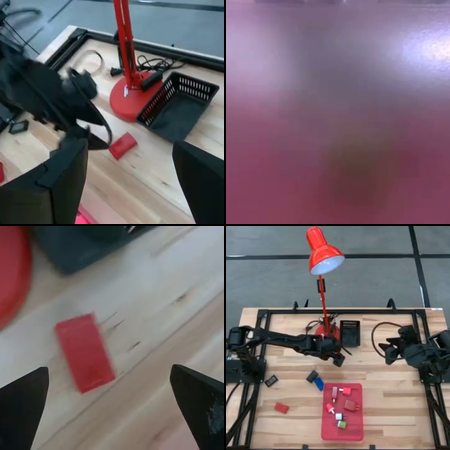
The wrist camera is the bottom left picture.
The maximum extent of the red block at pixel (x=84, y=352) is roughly 62 mm.
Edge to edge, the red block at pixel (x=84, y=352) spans 35 mm.
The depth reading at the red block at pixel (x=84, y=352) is 170 mm.
